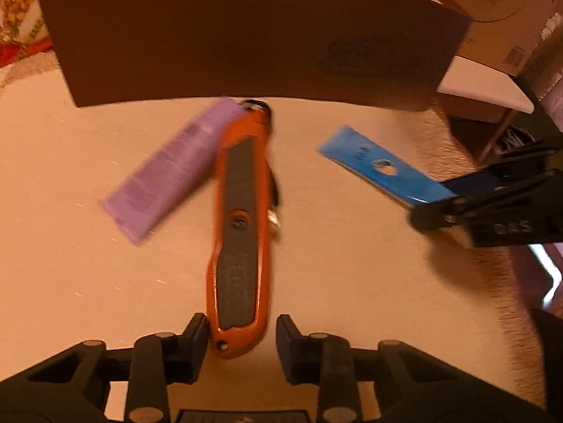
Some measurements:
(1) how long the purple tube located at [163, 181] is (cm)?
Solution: 11.2 cm
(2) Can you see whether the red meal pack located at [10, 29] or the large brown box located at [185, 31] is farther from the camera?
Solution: The red meal pack
